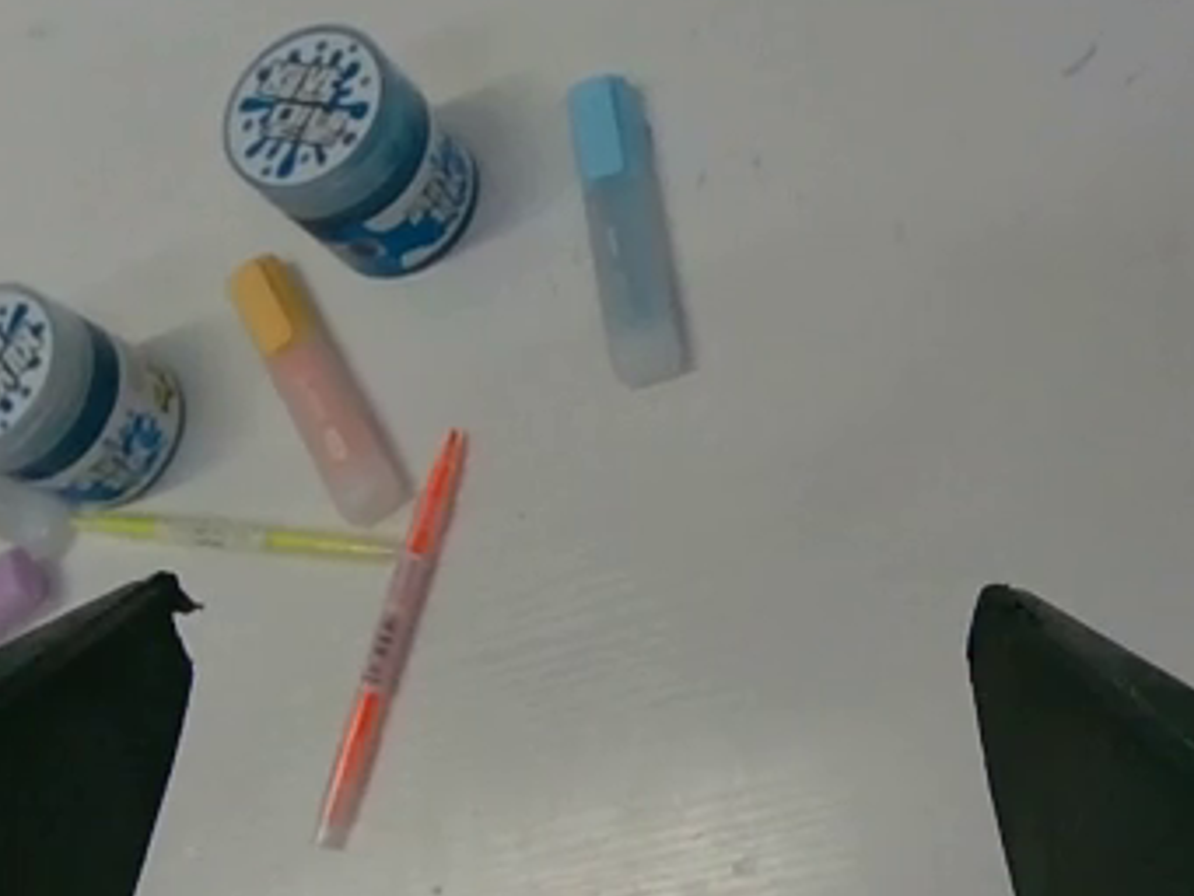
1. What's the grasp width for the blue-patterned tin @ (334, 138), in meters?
It measures about 0.06 m.
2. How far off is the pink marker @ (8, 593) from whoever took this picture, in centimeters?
I'd say 50 cm.
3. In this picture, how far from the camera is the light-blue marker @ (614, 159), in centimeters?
Maybe 47 cm.
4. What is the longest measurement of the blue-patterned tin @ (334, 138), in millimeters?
It's 90 mm long.
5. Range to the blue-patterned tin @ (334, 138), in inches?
The blue-patterned tin @ (334, 138) sits about 18 in away.
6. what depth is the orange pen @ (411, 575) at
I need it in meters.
I'd estimate 0.46 m.
